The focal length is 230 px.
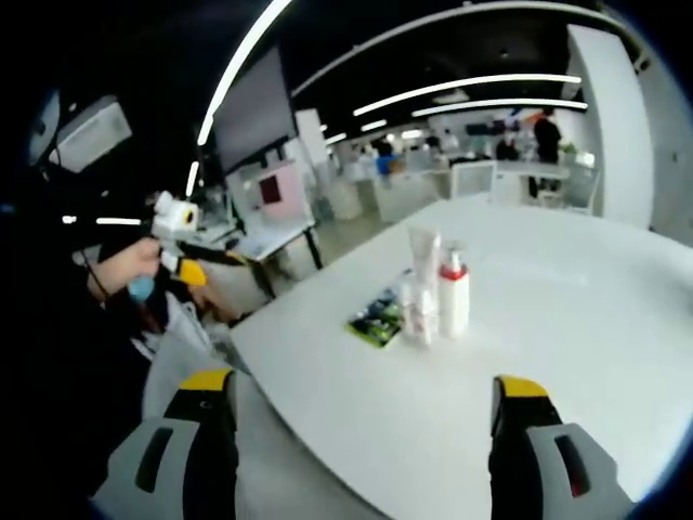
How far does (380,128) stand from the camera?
168.42 inches

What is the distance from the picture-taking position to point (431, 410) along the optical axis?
0.26 meters

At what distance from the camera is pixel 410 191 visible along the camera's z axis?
2743 mm

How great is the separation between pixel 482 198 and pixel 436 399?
1933mm

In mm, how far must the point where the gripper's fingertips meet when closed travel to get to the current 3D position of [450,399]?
217

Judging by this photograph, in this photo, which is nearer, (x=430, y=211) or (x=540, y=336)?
(x=540, y=336)

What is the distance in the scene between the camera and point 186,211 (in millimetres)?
292

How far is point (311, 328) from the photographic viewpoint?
0.49m

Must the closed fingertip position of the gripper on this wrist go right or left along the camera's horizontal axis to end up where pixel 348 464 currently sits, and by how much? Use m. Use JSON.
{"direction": "left", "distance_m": 0.027}

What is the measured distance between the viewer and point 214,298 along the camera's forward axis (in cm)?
148.0

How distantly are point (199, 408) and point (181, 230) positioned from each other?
0.35m

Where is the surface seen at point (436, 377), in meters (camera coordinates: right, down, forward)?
(0.115, 0.160, 0.306)

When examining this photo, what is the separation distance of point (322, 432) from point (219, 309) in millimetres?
1602

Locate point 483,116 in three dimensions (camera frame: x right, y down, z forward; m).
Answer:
(2.333, -2.930, 3.167)

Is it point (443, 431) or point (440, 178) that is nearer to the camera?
point (443, 431)

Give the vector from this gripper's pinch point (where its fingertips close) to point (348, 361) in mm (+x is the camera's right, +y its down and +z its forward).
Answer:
(-33, 103, 254)

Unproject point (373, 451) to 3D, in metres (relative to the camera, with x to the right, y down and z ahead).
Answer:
(0.016, 0.229, 0.226)

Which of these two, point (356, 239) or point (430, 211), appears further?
point (356, 239)

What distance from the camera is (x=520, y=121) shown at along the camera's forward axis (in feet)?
9.18

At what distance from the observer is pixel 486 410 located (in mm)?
230

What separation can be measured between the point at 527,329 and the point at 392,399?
0.26 metres

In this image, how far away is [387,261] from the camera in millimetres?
685

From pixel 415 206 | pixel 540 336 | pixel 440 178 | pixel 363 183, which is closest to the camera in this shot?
pixel 540 336

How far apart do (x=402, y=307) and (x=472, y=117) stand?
4.69 metres

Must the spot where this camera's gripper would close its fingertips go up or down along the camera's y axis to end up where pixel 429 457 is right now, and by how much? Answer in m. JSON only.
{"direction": "down", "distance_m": 0.169}

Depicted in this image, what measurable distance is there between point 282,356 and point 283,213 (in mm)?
611

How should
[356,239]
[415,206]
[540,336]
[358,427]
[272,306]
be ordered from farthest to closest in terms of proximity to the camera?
[356,239] → [415,206] → [272,306] → [540,336] → [358,427]
